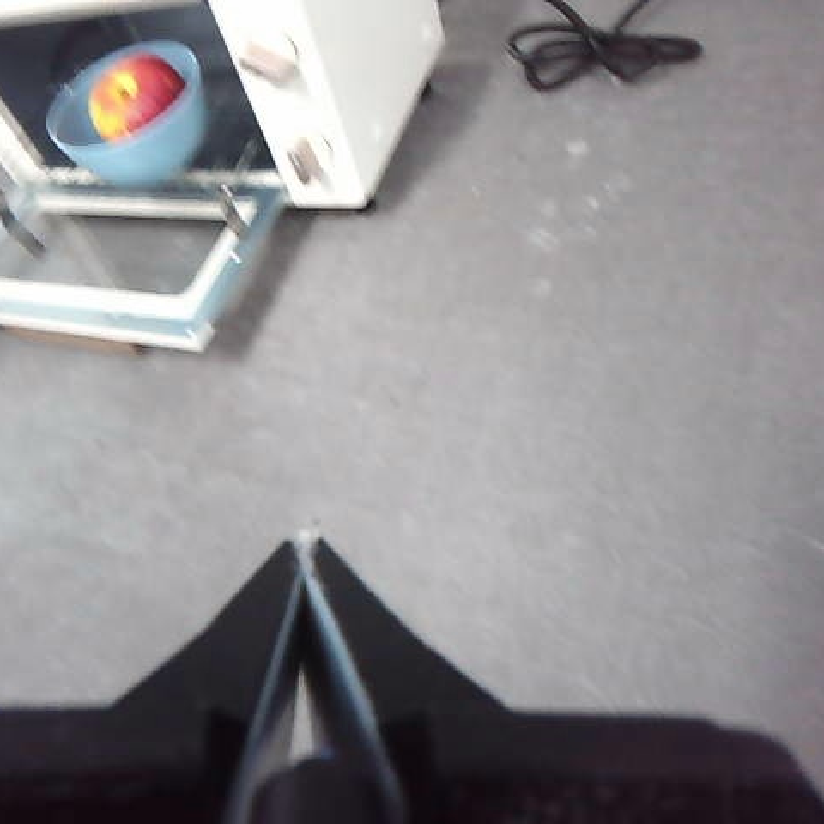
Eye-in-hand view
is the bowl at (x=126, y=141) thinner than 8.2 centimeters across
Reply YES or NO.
NO
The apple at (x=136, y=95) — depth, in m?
Around 0.545 meters
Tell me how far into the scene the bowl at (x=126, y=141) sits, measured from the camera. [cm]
Around 52.8 centimeters
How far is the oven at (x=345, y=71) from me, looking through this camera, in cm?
Around 52.6 centimeters
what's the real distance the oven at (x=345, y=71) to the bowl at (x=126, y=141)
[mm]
Around 157 millimeters
